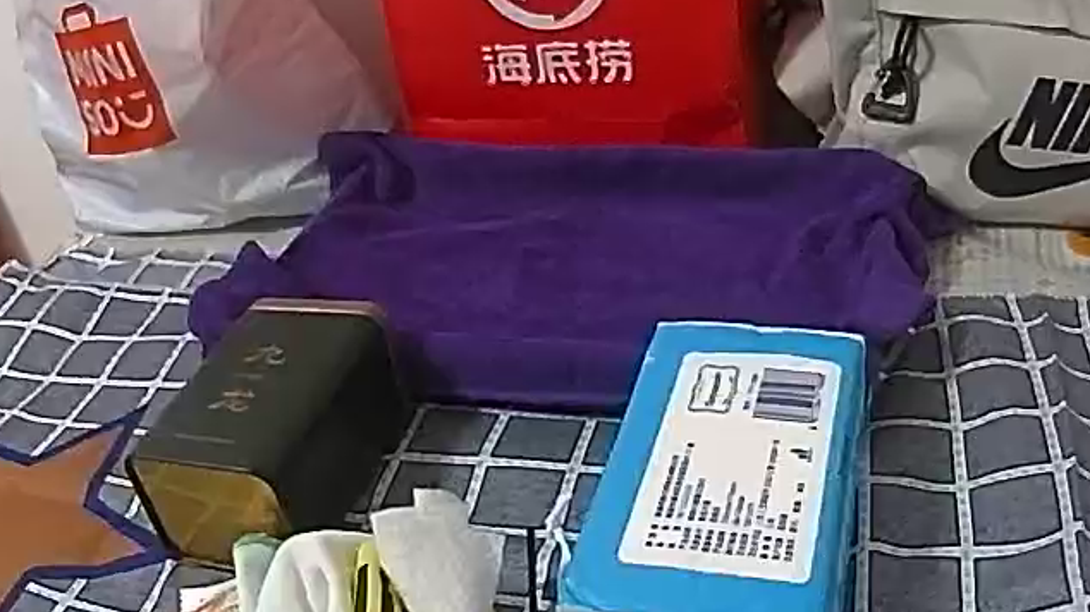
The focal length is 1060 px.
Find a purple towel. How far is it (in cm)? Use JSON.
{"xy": [521, 272], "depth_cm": 59.7}
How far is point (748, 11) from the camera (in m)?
0.624
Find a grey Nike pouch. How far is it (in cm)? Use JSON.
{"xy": [1085, 71], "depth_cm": 55.3}
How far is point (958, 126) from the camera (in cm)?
58.4
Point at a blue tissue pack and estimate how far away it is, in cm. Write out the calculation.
Location: (712, 559)
Endpoints: (591, 502), (852, 533)
Size in the image = sqrt((852 - 591)^2 + (533 - 502)^2) = 263 px
Physical size: about 9.1 cm
Depth = focal length * physical size / size in the image = 1060 * 9.1 / 263 = 36.7 cm
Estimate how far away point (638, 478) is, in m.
0.378
